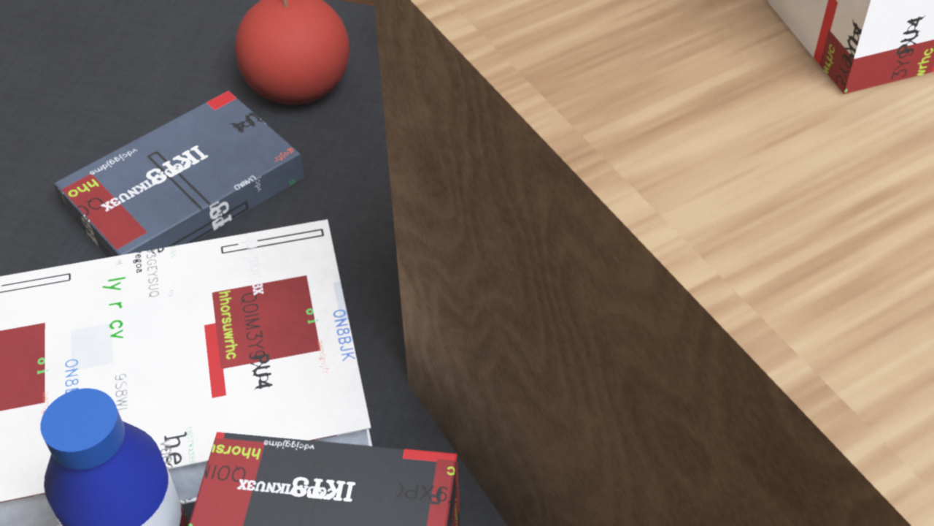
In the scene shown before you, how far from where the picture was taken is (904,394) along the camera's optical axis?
310 millimetres

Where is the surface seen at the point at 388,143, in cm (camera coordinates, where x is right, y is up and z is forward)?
(-3.3, 5.0, 50.6)

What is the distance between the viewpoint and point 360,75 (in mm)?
807

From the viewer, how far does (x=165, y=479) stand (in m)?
0.51

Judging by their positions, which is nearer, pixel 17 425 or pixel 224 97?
pixel 17 425

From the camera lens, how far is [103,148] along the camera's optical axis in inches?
30.09

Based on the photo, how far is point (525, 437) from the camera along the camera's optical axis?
507 millimetres

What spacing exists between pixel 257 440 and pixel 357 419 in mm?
85

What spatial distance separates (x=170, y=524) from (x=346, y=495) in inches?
3.45

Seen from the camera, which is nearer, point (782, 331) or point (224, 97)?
point (782, 331)

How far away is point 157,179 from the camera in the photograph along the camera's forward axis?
0.71 metres

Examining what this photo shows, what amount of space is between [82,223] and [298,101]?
15.4 cm

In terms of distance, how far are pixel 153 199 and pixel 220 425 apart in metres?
0.18

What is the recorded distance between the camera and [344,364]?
1.995ft

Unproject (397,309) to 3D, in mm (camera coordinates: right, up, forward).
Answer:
(-39, -26, 675)

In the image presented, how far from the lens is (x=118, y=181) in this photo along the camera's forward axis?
71.4 cm

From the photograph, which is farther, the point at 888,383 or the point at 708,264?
the point at 708,264
